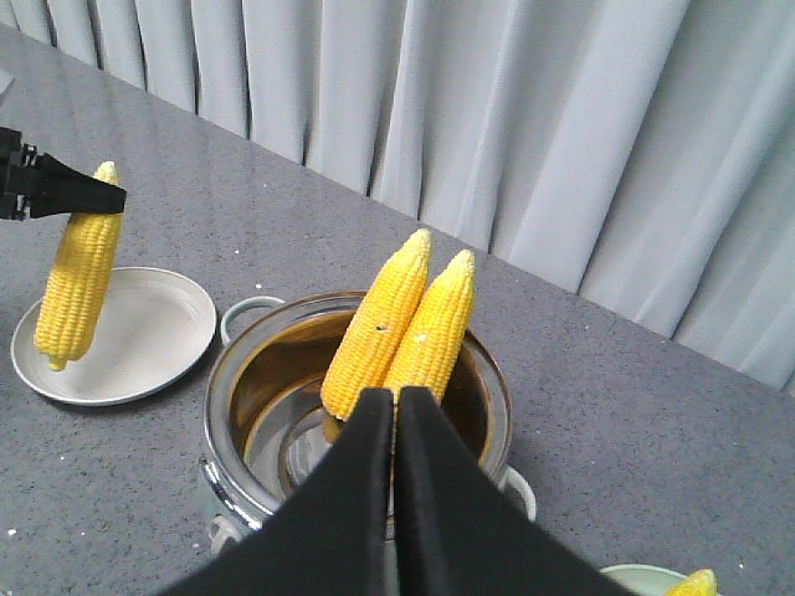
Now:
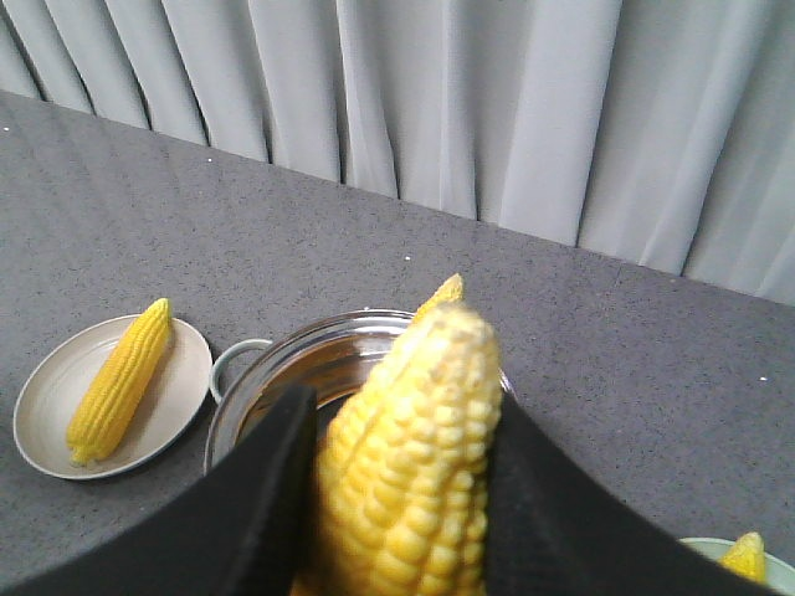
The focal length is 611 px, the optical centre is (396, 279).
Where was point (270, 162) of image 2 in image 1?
[303, 164]
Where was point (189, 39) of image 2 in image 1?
[258, 34]
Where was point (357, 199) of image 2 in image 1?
[379, 212]
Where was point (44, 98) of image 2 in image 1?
[100, 67]
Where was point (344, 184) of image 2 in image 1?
[369, 197]
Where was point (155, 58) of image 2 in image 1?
[221, 47]
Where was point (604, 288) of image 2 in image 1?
[597, 336]
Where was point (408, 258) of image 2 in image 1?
hidden
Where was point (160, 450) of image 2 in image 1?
[152, 389]
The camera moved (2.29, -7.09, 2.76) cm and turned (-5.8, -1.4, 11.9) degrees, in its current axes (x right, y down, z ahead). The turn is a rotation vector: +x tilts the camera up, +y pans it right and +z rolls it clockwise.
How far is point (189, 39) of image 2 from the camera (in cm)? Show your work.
Match in image 1: (258, 34)
Lens distortion: small
Without the rotation = (258, 34) rotated by (5.8, 1.4, -11.9) degrees = (212, -5)
Disparity in y = -5 - 39 = -44 px
Pixels from centre = -5 - 279 = -284 px
Depth = (focal length * move down - pixels from centre * move ahead) / disparity = (611 * (-7.09) - (-284) * 2.76) / (-44) = (-4331.99 - (-783.84)) / (-44) = -3548.15 / (-44) = 80.6 cm
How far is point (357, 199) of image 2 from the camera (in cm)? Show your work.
Match in image 1: (379, 212)
Lens distortion: small
Without the rotation = (379, 212) rotated by (5.8, 1.4, -11.9) degrees = (374, 153)
Disparity in y = 153 - 199 = -46 px
Pixels from centre = 153 - 279 = -126 px
Depth = (focal length * move down - pixels from centre * move ahead) / disparity = (611 * (-7.09) - (-126) * 2.76) / (-46) = (-4331.99 - (-347.76)) / (-46) = -3984.23 / (-46) = 86.6 cm
